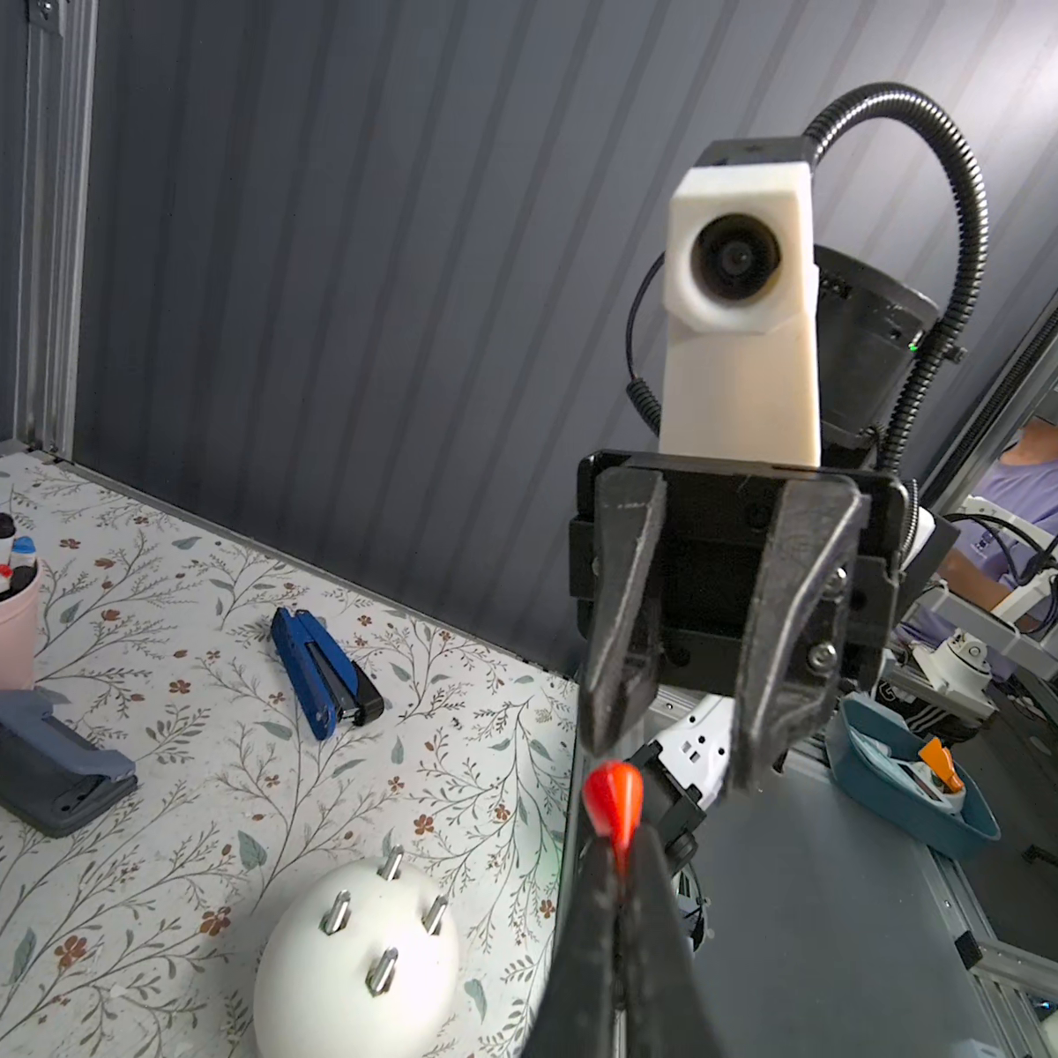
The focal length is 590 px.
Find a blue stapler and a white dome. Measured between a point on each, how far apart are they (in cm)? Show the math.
Blue stapler: at (324, 673), depth ~ 59.4 cm
White dome: at (356, 980), depth ~ 32.9 cm
Gap across the image ~ 17.5 cm
Depth gap = 59.4 - 32.9 = 26.5 cm
Total distance = sqrt(gap across the image**2 + depth gap**2) = sqrt(17.5**2 + 26.5**2) = 31.8 cm
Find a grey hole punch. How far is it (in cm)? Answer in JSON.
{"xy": [45, 765], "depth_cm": 42.8}
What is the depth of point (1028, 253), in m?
0.621
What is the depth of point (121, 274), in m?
0.665
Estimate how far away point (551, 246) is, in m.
0.635
